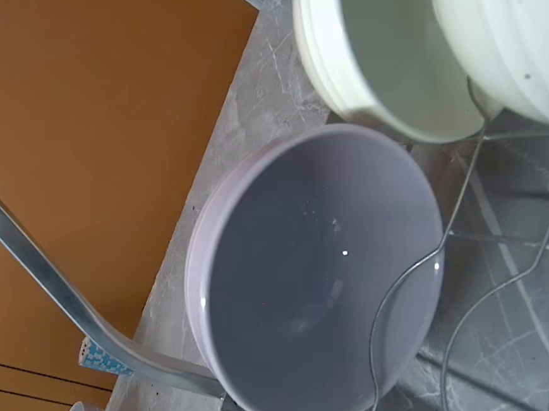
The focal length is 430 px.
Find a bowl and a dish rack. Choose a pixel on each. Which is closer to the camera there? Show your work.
Bowl: at (318, 220), depth ~ 20.3 cm
Dish rack: at (196, 382), depth ~ 22.9 cm
Compare the depths: 20.3 < 22.9
Answer: bowl
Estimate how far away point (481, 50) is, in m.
0.12
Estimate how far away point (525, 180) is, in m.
0.20
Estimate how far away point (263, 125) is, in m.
0.47
